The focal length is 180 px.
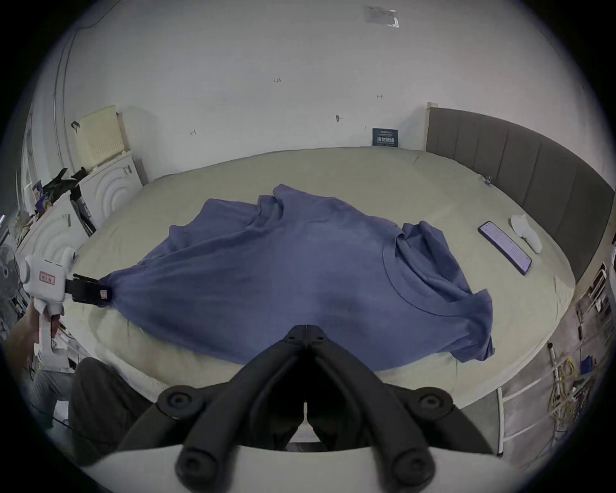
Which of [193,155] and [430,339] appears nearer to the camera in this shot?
[430,339]

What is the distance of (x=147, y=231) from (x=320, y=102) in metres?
1.085

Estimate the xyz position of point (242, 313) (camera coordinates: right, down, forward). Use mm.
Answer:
(-84, 84, 212)

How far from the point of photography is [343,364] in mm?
67

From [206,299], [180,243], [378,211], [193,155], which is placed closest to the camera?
[206,299]

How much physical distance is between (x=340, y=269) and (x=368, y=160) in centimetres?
63.9

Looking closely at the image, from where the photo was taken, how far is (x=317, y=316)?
203mm

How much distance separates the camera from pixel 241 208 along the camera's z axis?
0.418 m

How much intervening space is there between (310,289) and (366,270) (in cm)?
8.6

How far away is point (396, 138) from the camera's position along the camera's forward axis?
3.174ft

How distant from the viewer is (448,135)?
65.0cm

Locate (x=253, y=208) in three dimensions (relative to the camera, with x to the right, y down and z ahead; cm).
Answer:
(-13.2, -9.3, 42.1)

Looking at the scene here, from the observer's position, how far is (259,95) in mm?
827

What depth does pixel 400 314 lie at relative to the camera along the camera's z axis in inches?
7.74

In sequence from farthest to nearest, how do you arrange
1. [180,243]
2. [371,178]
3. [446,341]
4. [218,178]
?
[218,178] → [371,178] → [180,243] → [446,341]

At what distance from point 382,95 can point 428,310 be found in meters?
1.209

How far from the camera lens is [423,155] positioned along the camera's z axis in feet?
2.449

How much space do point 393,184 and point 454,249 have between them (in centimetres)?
28.5

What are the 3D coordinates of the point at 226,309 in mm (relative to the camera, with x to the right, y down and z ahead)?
(-107, 82, 214)

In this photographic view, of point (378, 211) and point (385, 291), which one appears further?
point (378, 211)

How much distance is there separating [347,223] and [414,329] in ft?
0.686

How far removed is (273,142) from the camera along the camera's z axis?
1.023 metres

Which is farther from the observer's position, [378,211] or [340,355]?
[378,211]
